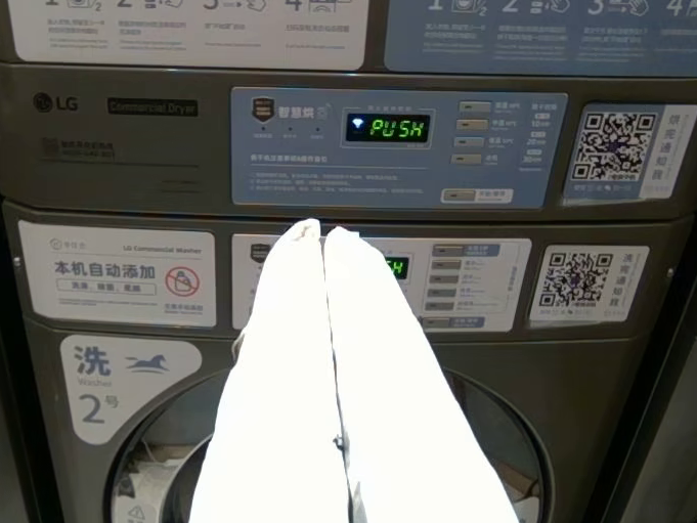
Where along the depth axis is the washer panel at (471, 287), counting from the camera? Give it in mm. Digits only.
663
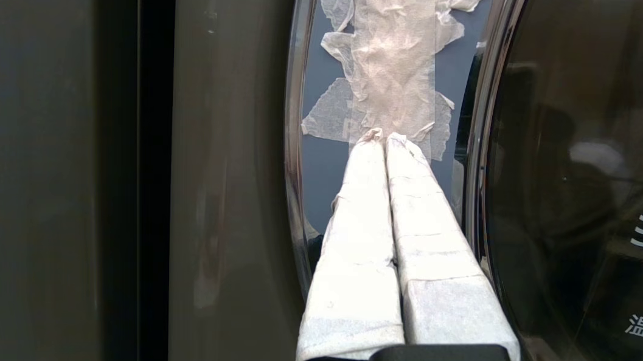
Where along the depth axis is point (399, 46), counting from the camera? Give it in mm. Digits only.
175
